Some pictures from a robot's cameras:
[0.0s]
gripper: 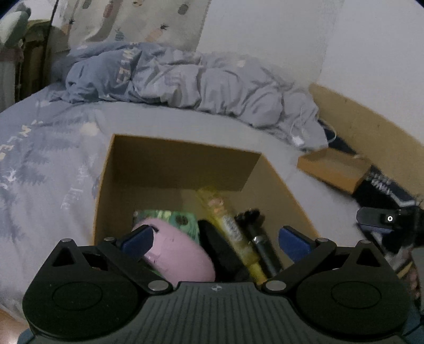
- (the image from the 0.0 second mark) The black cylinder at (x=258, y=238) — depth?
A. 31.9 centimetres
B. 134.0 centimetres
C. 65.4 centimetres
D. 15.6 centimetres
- A.
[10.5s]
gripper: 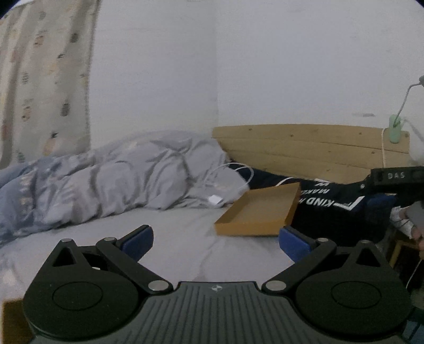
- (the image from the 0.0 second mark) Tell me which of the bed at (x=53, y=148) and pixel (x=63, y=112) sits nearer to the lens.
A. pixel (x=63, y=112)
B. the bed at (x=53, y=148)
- B.
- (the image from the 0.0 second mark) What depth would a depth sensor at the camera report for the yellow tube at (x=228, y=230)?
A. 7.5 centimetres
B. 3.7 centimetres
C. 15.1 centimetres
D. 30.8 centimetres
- D.
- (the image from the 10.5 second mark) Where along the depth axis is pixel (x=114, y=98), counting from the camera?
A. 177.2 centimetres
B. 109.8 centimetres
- B.
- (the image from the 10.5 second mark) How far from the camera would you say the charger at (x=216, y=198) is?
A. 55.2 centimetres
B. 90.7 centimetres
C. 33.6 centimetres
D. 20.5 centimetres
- B.
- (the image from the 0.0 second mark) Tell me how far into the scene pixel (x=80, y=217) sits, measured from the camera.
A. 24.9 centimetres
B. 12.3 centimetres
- A.
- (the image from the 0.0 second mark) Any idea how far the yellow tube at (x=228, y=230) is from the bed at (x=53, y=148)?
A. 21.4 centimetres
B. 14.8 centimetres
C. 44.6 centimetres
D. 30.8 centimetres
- C.
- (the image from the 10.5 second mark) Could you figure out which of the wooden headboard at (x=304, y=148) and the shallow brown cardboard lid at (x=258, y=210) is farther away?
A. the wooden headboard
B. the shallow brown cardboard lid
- A.
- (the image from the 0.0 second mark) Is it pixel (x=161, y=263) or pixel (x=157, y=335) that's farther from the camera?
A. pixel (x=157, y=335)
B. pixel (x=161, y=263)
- B.
